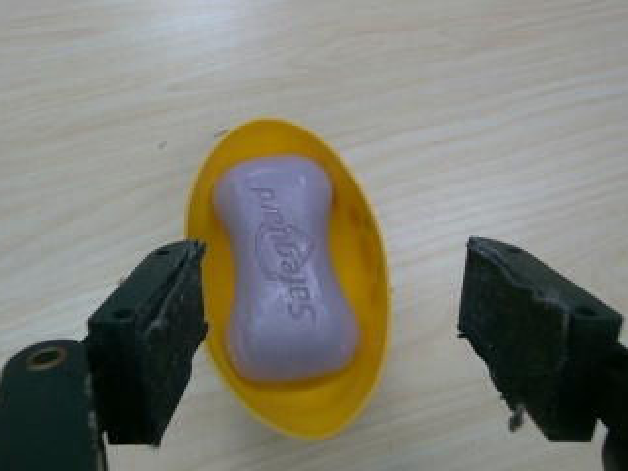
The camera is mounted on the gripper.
Seen from the camera, the spot at pixel (x=99, y=375) lies at a depth of 2.7 in.
Seen from the camera, the glossy yellow plastic soap dish at (x=369, y=265) lies at a depth of 7.1 in.
Seen from the camera, the pale wooden bench at (x=32, y=118) lies at a depth of 9.3 in.
Seen from the camera, the spot at pixel (x=140, y=63) lies at a depth of 10.0 in.
